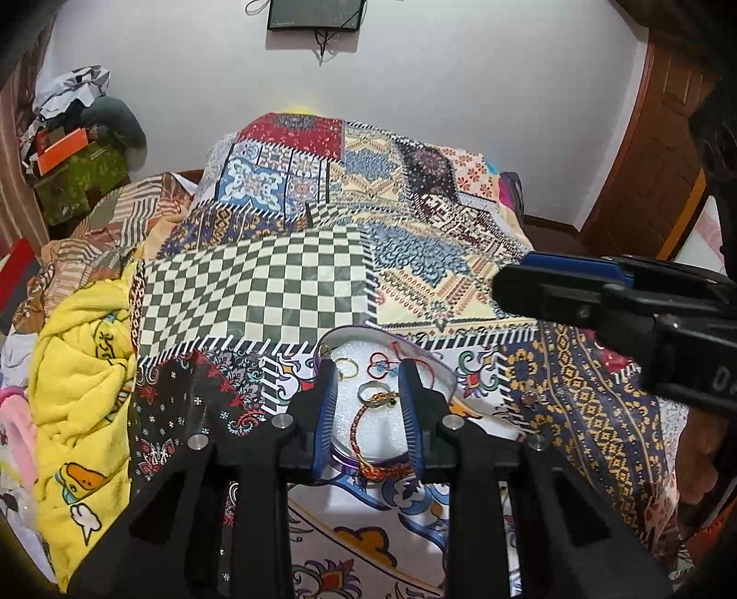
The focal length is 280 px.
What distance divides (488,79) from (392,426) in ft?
5.266

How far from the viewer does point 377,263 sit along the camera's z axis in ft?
0.872

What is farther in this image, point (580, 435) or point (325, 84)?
point (325, 84)

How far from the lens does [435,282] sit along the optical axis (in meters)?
0.265

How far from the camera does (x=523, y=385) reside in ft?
0.766

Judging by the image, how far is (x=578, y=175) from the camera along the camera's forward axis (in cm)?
148.8

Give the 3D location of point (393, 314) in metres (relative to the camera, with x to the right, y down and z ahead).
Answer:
(0.021, 0.015, 0.246)

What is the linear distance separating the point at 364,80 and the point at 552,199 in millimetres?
1510

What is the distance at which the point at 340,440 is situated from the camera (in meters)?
0.154

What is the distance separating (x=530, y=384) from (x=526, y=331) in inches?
2.09

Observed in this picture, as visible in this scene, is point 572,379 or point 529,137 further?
point 529,137

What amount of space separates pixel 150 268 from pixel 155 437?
0.628ft

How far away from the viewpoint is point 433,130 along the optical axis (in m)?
1.276

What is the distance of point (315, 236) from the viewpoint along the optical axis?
0.286 meters

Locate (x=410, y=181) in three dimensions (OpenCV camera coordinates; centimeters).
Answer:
(9.1, -25.7, 59.1)

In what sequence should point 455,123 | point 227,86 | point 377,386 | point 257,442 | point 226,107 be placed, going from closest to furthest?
point 257,442 < point 377,386 < point 227,86 < point 226,107 < point 455,123

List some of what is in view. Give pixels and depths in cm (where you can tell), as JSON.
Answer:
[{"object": "gold ring", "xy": [349, 367]}, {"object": "clear heart-shaped tray", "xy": [440, 369]}, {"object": "yellow towel", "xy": [83, 369]}, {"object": "small stud", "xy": [530, 396], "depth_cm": 22.9}, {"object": "wooden door", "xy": [654, 152]}, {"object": "red cord bracelet", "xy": [354, 433]}]

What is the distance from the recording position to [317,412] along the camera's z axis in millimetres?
85
